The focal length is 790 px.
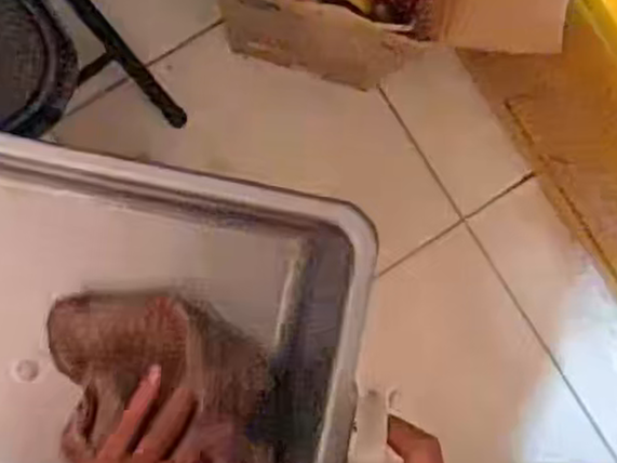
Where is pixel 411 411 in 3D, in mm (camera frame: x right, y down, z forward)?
(144, 247, 1162)

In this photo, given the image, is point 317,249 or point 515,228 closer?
point 317,249

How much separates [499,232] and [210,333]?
65.0 cm

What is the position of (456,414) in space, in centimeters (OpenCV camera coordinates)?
(20.7, 25.0, 115.8)

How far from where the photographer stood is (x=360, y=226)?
45.0 cm

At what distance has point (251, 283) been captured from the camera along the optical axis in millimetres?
560

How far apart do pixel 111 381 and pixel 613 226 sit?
76.1cm

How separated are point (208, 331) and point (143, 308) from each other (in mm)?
46

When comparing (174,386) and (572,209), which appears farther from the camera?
(572,209)

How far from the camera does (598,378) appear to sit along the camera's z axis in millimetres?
1099

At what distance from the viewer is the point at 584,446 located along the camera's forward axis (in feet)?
3.677

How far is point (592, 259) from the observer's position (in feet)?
3.562

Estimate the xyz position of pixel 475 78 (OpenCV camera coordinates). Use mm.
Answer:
(237, -218, 1098)

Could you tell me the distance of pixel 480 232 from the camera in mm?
1110

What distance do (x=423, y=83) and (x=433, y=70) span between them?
0.024m

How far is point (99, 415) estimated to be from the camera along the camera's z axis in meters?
0.528

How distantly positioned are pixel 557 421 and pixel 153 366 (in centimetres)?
75.7

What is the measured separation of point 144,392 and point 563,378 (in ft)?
2.436

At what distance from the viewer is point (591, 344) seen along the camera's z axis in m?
1.095

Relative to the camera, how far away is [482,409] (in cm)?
115.3
